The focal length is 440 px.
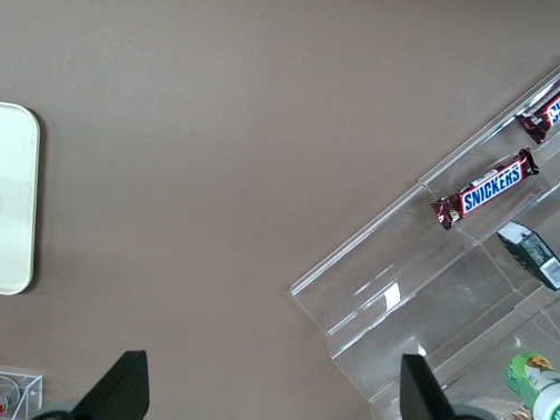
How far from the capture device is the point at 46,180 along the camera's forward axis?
62.4cm

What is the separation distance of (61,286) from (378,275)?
0.441m

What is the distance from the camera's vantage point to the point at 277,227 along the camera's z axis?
0.607 meters

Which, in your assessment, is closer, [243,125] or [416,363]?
[416,363]

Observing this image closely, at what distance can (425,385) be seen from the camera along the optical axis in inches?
4.57

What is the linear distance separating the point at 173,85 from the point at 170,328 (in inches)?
13.23

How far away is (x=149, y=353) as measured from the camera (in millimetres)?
652

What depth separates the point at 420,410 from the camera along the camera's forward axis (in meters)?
0.113

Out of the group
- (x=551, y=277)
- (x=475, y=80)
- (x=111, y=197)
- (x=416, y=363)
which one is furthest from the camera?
(x=111, y=197)

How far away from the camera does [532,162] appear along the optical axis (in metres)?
0.514

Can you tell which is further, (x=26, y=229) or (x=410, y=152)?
(x=26, y=229)

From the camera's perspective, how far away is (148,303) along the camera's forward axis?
0.637m

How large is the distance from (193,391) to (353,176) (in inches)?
15.11

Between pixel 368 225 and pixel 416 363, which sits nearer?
pixel 416 363

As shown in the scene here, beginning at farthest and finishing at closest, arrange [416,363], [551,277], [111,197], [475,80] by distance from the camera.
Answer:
[111,197]
[475,80]
[551,277]
[416,363]

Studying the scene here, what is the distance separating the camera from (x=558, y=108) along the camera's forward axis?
493 millimetres

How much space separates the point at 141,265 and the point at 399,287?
0.356 m

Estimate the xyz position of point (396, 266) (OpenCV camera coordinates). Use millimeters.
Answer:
(158, 77, 593)

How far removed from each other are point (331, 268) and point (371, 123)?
20.3 centimetres

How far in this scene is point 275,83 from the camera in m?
0.579

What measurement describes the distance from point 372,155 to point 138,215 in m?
0.329

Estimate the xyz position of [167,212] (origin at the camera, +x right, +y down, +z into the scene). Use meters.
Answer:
(-0.154, 0.004, 0.616)

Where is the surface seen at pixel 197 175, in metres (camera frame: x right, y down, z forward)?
(-0.112, -0.048, 0.606)
